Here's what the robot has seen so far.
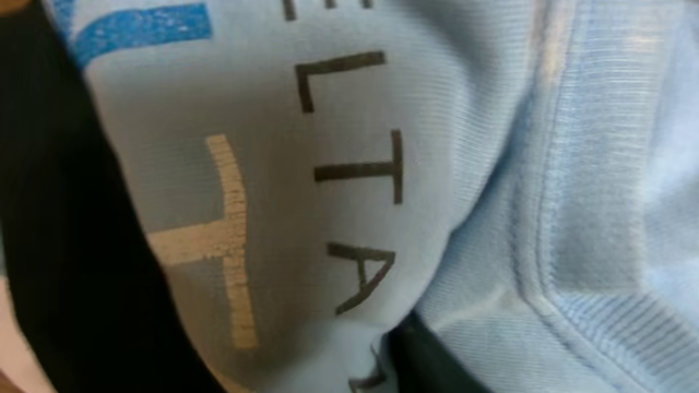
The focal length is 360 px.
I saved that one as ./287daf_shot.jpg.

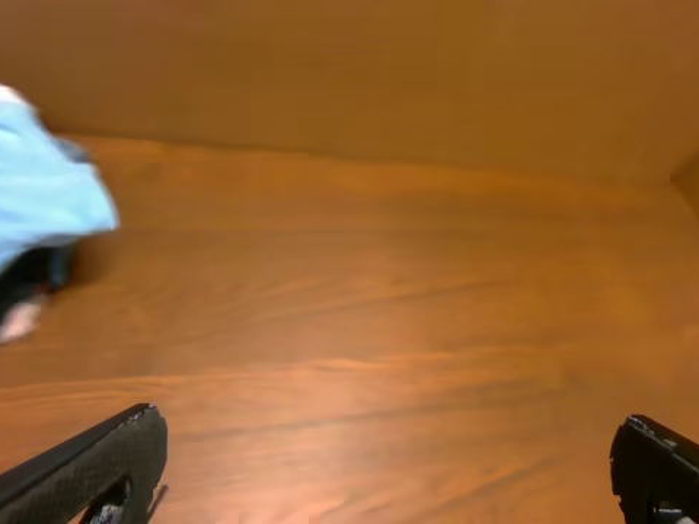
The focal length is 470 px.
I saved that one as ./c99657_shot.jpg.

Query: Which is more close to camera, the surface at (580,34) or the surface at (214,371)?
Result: the surface at (214,371)
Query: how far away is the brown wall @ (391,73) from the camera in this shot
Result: 27.5 inches
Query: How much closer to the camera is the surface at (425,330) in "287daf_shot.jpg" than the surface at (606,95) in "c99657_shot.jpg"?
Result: 28.0 inches
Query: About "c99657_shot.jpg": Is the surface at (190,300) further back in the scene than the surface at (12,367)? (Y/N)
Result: Y
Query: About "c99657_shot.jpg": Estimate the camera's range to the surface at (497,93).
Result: 29.8 inches
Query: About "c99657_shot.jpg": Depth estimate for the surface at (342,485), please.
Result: 21.1 inches
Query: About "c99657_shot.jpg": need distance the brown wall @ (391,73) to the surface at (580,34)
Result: 11.5 inches
